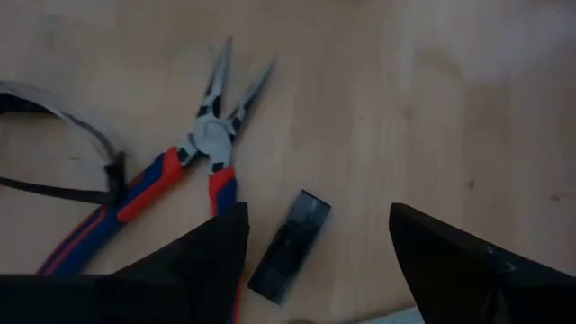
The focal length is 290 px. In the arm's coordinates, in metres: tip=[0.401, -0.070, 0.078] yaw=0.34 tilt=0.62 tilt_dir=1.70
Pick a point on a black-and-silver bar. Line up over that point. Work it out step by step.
Black-and-silver bar: at (290, 245)
Where the gripper would land: (289, 222)
Gap right in the image ≈ 0.001 m
Gap up in the image ≈ -0.013 m
Image right, in the arm's axes = (cos(yaw), sin(yaw)) = (cos(0.34), sin(0.34)) = (0.943, 0.333)
Image up, in the arm's axes = (-sin(yaw), cos(yaw)) = (-0.333, 0.943)
Move = gap right × image right + gap up × image up = 0.001 × (0.943, 0.333) + (-0.013) × (-0.333, 0.943) = (0.005, -0.012) m
New position = tip + move = (0.401, -0.070) + (0.005, -0.012) = (0.406, -0.082) m
Distance to move = √(0.005² + (-0.012)²) = 0.013 m
Lined up before moving (within 0.02 m)? 0.013 < 0.02, so yes
